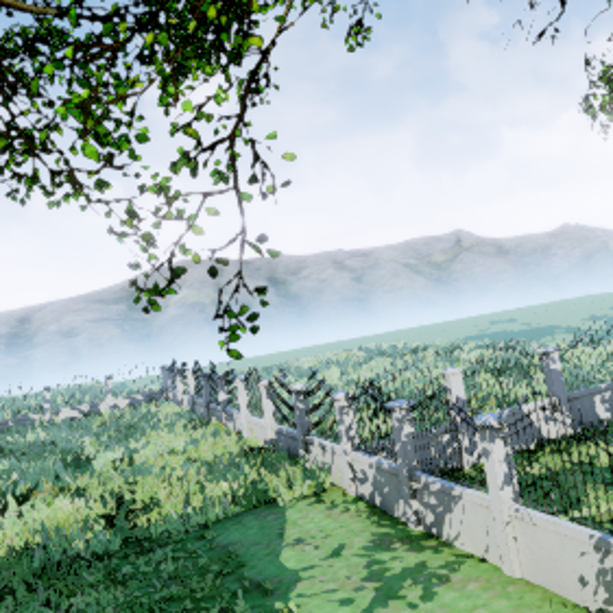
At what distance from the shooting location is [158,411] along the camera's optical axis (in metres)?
39.2

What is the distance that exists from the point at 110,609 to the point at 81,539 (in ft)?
11.7

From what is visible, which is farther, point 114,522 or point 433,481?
point 114,522

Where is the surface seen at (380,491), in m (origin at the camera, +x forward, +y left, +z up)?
(16.27, -1.74, -3.85)

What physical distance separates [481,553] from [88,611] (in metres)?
6.73

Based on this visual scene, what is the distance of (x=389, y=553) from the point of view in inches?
531

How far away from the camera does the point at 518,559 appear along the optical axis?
11.6 meters

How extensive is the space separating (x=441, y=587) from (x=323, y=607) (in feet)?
5.96

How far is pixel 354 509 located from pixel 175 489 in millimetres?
6165

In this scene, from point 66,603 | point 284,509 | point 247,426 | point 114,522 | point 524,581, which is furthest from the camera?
point 247,426

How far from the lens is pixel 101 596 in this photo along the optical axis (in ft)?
45.2

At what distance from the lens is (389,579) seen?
12302 mm

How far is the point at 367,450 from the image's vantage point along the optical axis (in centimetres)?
1788

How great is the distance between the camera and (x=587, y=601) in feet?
33.3

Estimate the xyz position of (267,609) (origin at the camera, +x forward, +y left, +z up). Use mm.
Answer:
(12037, 507, -4504)

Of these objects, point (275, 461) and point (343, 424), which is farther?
point (275, 461)

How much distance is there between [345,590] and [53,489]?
40.5 ft

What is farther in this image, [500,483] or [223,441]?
[223,441]

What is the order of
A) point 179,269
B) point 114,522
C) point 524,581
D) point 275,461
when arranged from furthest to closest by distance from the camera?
point 275,461
point 114,522
point 524,581
point 179,269

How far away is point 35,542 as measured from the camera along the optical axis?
17.8 metres

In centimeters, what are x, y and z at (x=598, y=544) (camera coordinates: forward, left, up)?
(968, -392, -302)

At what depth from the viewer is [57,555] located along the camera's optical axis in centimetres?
1635

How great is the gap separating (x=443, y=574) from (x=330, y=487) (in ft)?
22.3
